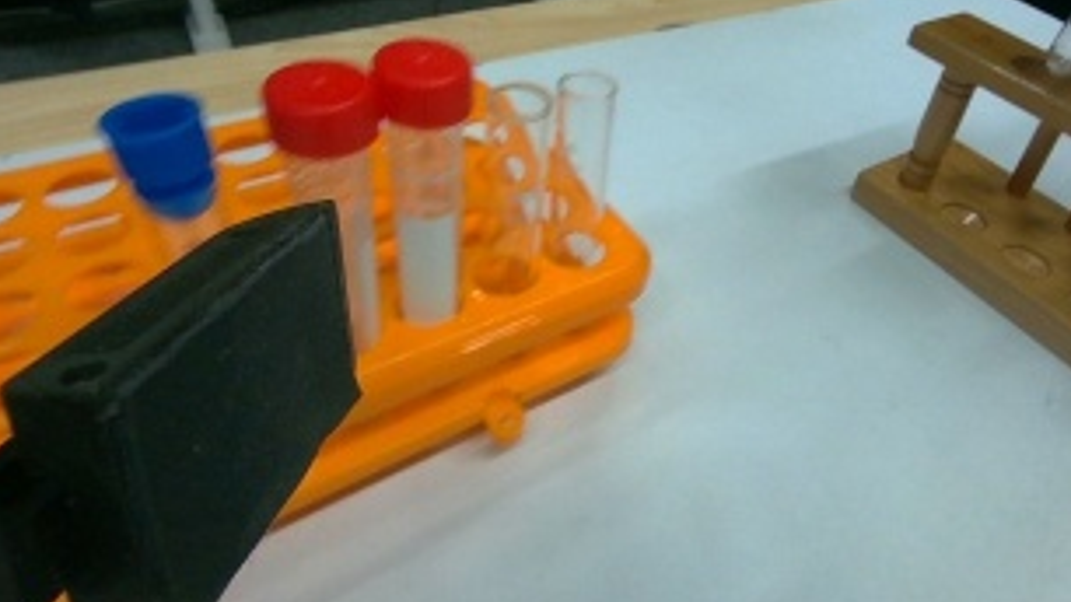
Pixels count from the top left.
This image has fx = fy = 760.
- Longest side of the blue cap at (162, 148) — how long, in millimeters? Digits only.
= 23
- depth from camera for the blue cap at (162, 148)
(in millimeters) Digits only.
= 130
